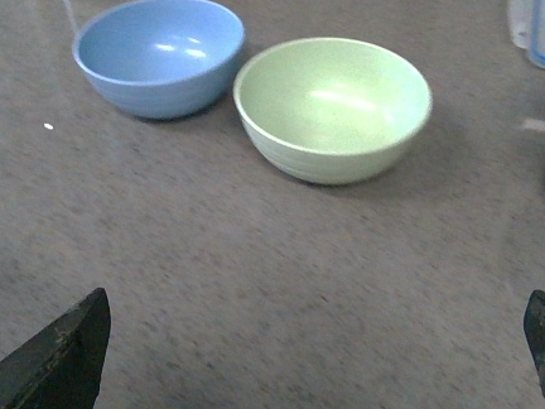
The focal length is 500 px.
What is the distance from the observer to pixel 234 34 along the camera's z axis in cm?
40.5

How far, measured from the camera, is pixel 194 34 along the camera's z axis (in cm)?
44.6

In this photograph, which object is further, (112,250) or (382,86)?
(382,86)

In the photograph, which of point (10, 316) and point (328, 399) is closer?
point (328, 399)

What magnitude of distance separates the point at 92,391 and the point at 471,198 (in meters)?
0.307

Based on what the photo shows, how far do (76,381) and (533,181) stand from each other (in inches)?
13.81

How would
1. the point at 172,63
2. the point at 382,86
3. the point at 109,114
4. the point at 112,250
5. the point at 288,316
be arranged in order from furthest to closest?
1. the point at 172,63
2. the point at 109,114
3. the point at 382,86
4. the point at 112,250
5. the point at 288,316

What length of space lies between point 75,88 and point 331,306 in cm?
30.1

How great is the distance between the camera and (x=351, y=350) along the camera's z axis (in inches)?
10.81

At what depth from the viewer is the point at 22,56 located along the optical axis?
1.561 ft

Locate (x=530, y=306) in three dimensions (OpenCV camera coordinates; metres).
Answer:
(0.052, 0.020, 0.101)

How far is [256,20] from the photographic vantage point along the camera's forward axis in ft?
1.694

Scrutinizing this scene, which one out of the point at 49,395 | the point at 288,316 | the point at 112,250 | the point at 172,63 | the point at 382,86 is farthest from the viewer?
the point at 172,63

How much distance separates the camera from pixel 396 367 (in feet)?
0.876

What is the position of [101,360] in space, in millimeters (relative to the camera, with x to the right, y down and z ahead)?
(-33, 30, 96)

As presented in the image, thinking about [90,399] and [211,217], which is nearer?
[90,399]

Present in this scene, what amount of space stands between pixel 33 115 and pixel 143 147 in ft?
0.355

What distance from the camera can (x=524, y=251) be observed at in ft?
1.035

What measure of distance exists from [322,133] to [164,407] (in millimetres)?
227

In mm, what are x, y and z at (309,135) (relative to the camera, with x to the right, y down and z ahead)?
(29, -53, 387)

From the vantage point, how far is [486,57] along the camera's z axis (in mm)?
463

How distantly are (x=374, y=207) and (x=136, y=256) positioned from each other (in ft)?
0.523

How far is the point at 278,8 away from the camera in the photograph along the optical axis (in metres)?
0.535
